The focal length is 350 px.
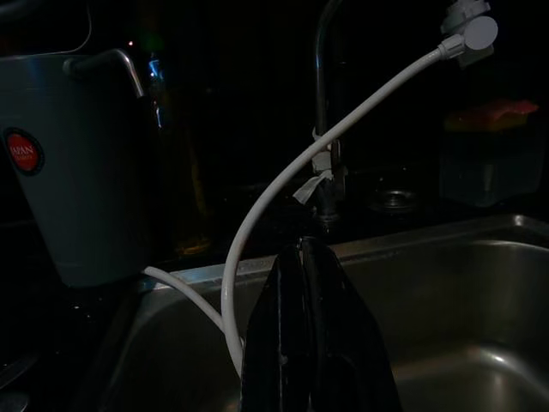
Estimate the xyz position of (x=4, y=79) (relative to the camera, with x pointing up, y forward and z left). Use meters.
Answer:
(0.111, 0.319, 0.250)

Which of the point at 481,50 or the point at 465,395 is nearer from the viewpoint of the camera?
the point at 481,50

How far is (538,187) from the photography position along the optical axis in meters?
0.512

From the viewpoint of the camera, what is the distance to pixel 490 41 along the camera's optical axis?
1.063 ft

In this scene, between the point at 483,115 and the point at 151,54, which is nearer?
the point at 151,54

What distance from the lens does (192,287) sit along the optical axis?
426mm

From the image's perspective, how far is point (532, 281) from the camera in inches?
17.31

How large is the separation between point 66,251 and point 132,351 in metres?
0.134

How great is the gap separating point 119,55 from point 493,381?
0.585 m

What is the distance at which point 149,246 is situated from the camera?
1.427 ft

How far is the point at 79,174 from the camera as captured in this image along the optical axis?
354 mm

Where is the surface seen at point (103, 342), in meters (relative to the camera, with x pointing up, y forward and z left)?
(-0.136, 0.323, 0.161)

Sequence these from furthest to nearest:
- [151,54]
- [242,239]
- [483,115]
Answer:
[483,115], [151,54], [242,239]

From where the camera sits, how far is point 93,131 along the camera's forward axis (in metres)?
0.352

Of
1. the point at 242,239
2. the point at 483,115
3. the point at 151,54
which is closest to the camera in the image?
the point at 242,239

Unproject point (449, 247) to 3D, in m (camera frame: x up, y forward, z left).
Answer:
(-0.065, 0.461, -0.235)

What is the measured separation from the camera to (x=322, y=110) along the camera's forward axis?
17.64 inches

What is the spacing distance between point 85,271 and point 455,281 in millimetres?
472

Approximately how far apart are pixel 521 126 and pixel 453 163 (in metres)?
0.095

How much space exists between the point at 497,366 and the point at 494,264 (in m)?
0.143

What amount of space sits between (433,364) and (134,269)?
42.7 centimetres

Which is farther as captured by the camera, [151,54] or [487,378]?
[487,378]

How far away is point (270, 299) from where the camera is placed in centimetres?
7.9
